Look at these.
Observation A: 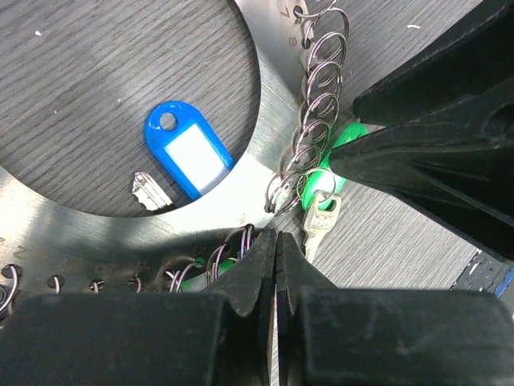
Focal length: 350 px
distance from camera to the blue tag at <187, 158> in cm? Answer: 12.1cm.
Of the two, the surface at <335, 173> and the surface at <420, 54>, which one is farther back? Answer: The surface at <335, 173>.
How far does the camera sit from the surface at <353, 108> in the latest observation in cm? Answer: 15.3cm.
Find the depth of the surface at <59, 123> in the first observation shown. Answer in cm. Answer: 10.5cm.
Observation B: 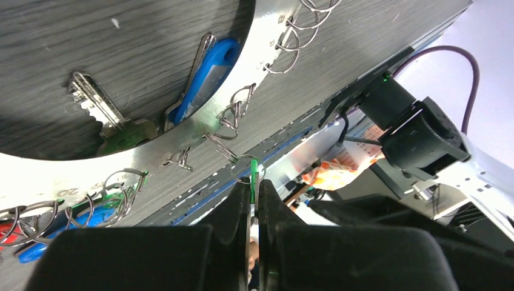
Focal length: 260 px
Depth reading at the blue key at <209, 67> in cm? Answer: 10.4cm.
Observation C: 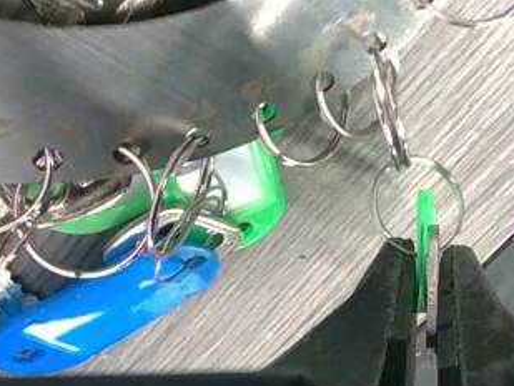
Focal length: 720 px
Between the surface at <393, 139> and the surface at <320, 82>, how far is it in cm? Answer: 1.8cm.
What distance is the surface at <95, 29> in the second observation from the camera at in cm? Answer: 6.7cm.
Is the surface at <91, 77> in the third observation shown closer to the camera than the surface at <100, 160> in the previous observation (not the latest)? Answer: No.
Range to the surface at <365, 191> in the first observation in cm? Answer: 17.5cm.
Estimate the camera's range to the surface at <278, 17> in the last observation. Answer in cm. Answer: 12.2cm.
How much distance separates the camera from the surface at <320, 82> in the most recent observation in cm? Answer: 13.3cm.
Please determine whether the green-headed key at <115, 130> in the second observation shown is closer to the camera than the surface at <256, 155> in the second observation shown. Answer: Yes.
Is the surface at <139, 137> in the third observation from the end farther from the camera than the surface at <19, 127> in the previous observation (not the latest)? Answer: Yes.
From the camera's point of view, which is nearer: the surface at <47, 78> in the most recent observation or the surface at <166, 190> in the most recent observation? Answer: The surface at <47, 78> in the most recent observation.
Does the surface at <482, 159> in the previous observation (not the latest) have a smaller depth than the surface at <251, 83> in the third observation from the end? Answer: No.
